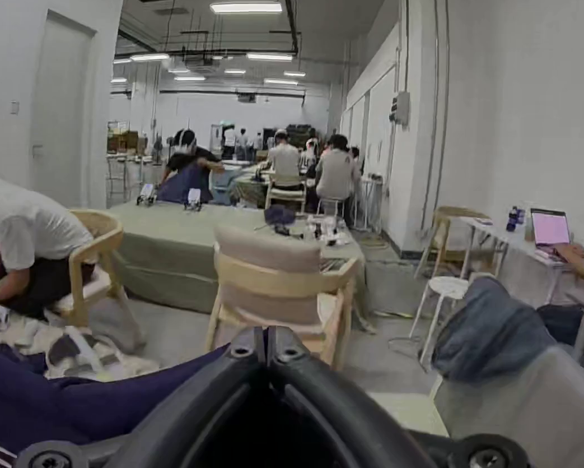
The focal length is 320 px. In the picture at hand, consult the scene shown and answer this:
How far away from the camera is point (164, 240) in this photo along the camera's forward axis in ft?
5.996

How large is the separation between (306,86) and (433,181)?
16.938 ft

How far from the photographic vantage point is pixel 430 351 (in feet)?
5.637

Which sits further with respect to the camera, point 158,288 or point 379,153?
point 379,153

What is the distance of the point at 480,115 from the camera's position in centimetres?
278.9

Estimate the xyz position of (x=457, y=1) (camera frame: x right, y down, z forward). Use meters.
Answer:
(1.919, -2.473, 2.585)

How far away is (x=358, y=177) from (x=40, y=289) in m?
4.056

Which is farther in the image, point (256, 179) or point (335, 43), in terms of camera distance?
point (335, 43)

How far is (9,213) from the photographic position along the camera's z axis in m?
0.801

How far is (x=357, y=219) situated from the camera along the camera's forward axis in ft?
17.612

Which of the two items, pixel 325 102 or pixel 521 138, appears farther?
pixel 325 102

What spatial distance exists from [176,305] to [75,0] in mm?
3050

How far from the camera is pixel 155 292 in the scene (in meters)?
1.971

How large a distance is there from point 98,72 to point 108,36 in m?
0.474

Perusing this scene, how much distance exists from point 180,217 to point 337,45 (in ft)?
23.174

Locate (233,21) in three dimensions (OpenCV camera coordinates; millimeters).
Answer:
(-1477, -5584, 7039)

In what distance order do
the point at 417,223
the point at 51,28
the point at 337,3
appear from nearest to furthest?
1. the point at 51,28
2. the point at 417,223
3. the point at 337,3

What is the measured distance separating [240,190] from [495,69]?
12.960 ft

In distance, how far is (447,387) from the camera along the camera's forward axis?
0.733 metres

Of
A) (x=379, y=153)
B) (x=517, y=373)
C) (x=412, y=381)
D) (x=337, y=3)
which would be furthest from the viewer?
(x=337, y=3)

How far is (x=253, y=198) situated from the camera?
16.390 feet

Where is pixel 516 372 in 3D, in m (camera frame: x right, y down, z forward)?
(0.421, 0.273, 0.475)

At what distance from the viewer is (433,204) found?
323.8cm
